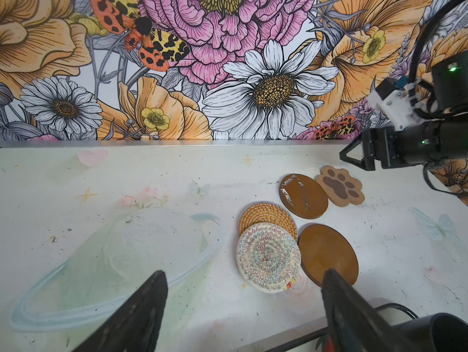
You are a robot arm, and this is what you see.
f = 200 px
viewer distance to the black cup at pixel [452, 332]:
23 cm
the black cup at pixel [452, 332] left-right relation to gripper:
right
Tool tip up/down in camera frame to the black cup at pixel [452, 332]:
down
